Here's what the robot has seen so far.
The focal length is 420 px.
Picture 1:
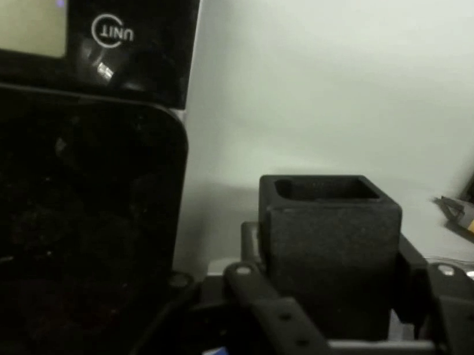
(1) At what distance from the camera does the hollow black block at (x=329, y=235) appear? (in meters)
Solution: 0.135 m
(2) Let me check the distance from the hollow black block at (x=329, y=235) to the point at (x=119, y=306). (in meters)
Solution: 0.082 m
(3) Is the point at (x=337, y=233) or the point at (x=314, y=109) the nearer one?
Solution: the point at (x=337, y=233)
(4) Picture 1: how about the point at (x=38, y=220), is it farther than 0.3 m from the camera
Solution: no
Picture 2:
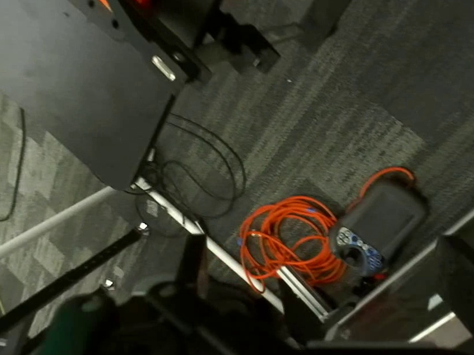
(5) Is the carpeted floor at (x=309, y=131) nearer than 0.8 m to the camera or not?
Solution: no
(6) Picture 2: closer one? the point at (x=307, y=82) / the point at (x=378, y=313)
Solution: the point at (x=378, y=313)
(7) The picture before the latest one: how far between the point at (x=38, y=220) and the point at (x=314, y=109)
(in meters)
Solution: 0.126 m
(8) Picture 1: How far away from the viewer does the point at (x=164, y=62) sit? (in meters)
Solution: 0.149 m
